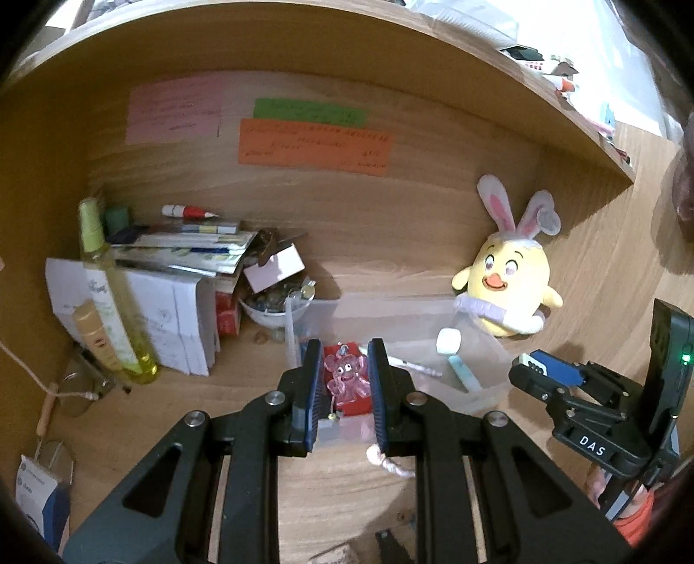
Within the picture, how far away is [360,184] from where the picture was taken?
1.198 feet

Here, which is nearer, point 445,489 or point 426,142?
point 445,489

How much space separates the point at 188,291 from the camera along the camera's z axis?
0.214 m

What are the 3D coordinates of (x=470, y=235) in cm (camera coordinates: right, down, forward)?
(23.2, -8.5, 45.4)

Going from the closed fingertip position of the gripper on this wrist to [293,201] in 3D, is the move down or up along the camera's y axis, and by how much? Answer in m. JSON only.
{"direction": "up", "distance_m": 0.147}

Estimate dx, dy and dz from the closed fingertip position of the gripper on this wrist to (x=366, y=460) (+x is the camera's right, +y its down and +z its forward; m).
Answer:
(0.021, 0.147, 0.096)

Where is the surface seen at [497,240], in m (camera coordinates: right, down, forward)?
(0.256, -0.070, 0.397)

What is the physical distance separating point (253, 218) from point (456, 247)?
35.4 centimetres

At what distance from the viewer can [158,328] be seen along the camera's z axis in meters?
0.234

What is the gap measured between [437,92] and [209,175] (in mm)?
316

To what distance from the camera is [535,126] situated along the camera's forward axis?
0.259 metres

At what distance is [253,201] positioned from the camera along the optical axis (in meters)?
0.343

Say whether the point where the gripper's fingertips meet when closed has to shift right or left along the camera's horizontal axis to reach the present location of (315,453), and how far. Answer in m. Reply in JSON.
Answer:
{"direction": "left", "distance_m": 0.030}

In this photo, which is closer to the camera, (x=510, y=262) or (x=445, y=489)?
(x=445, y=489)

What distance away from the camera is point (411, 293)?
495mm

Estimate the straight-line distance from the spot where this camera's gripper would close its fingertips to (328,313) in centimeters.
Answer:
19.7

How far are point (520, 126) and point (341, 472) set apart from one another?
513 millimetres

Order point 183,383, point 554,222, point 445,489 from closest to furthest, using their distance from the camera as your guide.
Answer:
point 445,489 < point 183,383 < point 554,222

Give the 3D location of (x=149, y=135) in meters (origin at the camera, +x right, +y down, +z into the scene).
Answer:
(-0.267, -0.198, 0.247)

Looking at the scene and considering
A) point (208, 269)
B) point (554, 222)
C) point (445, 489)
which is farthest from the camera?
point (554, 222)

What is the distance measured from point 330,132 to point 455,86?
17.3cm

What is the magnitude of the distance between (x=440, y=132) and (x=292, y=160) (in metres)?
0.225

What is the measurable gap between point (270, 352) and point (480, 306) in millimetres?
319

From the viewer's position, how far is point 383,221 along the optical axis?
0.405 m

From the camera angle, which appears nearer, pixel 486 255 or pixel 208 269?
pixel 208 269

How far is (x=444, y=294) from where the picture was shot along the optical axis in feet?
1.696

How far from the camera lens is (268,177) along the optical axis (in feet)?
1.085
